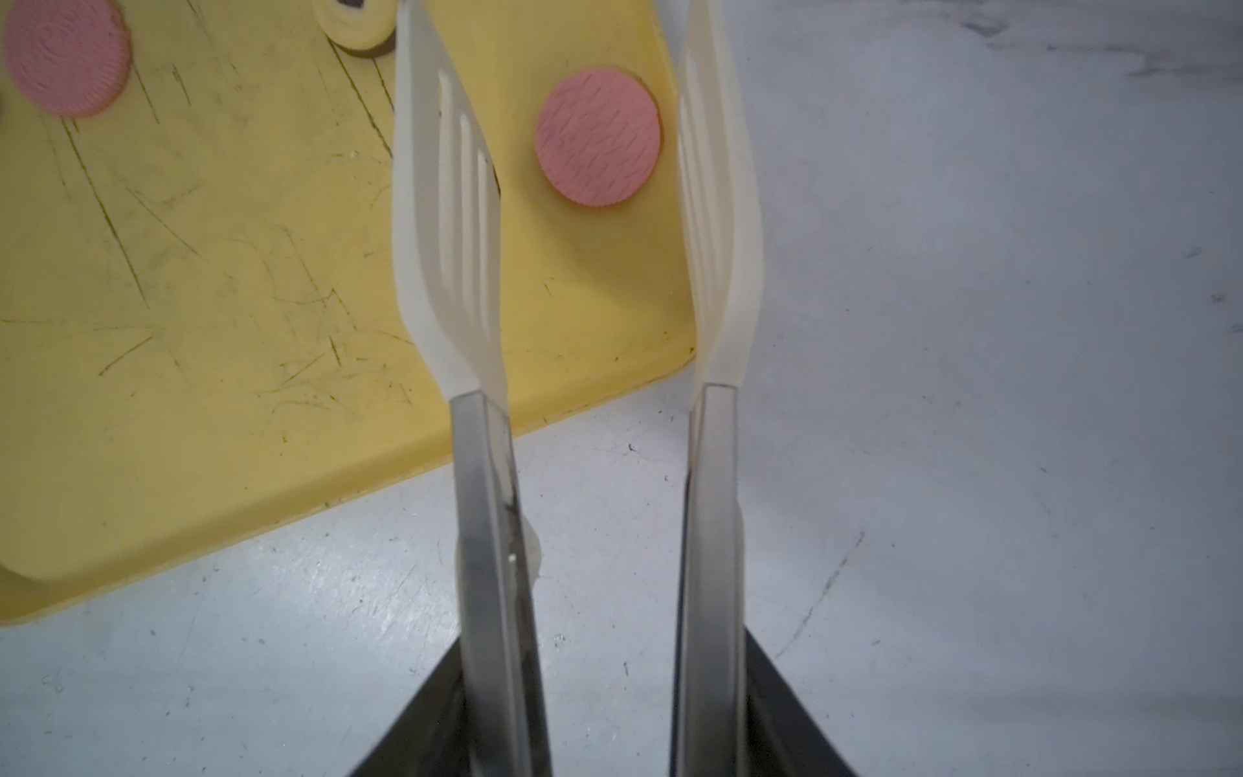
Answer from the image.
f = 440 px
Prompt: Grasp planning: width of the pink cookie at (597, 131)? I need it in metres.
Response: 0.042 meters

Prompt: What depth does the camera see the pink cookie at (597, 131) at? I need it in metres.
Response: 0.150 meters

